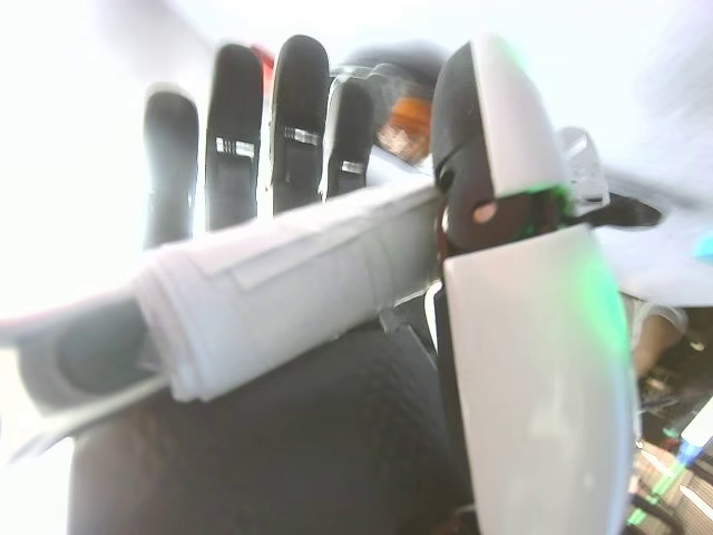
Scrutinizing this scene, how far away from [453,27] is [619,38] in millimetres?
80

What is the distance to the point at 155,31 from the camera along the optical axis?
0.288 m

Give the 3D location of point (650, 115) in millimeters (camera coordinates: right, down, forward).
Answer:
(159, -94, 183)

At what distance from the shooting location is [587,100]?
19.4 centimetres

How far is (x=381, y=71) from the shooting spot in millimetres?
241

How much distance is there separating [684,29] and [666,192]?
15.3 cm

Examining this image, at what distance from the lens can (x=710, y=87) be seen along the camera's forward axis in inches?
5.89

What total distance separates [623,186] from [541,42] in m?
0.155

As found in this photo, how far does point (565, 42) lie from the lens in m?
0.163

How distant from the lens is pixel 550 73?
0.185 metres

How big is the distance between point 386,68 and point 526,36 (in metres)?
0.099

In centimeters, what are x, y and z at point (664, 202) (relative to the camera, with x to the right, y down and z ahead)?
(23.4, -6.5, 26.0)

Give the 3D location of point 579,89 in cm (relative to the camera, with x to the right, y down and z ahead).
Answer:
(12.2, -10.9, 18.9)

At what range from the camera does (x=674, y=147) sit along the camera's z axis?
19.9 cm

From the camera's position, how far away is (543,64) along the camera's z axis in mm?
182

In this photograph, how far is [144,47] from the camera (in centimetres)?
29.4
